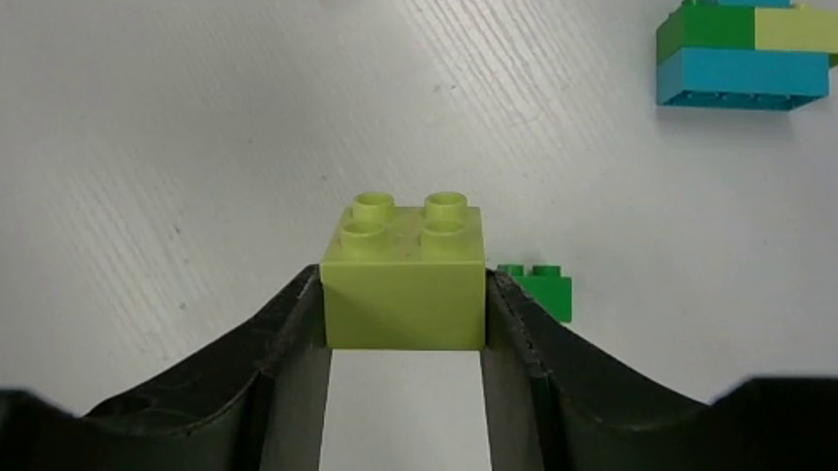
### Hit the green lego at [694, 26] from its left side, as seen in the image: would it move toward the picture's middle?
no

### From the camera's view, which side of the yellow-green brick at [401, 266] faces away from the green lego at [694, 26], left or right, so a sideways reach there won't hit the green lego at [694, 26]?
left

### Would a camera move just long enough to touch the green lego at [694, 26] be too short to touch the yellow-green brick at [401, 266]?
no

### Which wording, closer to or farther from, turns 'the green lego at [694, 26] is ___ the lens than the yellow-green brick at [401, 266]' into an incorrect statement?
closer to

